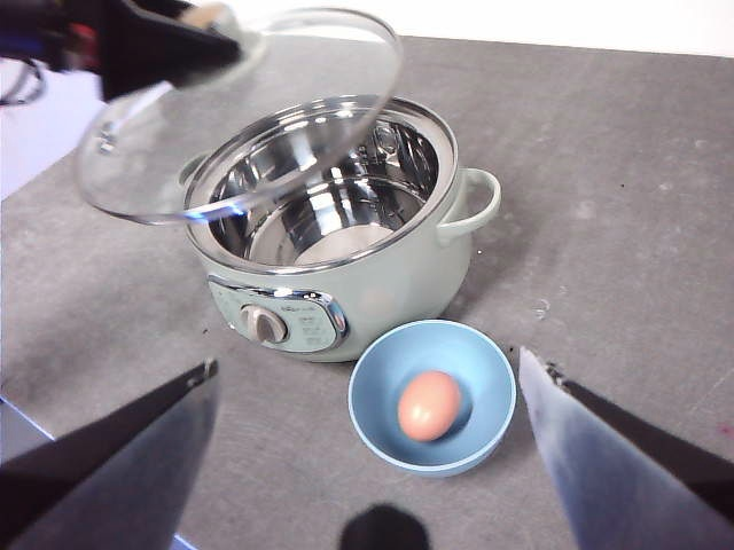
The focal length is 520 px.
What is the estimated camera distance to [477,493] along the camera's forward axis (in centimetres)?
36.9

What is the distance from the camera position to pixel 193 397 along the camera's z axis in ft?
0.361

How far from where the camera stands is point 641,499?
87 millimetres

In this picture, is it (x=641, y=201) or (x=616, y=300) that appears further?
(x=641, y=201)

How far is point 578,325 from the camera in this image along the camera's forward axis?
17.49 inches

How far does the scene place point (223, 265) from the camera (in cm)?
38.0

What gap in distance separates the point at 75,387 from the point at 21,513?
50.8 cm

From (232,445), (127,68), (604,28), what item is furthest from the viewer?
(604,28)

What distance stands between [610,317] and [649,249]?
0.297 ft

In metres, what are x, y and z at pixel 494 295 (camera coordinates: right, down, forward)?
(0.111, 0.020, 0.483)

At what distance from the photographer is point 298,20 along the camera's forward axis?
16.65 inches

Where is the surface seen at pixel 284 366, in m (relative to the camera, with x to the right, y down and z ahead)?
(-0.084, 0.085, 0.474)

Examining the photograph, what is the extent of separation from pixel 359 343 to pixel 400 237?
0.333 ft

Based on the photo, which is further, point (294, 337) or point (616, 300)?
point (616, 300)

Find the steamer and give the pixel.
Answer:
(396, 276)

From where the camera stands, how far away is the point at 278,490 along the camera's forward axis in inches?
15.65

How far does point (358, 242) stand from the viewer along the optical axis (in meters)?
0.531

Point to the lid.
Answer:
(299, 103)

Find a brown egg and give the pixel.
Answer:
(430, 403)

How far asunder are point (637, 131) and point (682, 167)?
77 millimetres

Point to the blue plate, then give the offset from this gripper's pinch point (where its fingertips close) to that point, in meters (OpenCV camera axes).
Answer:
[379,401], offset (0.002, 0.074, 0.269)
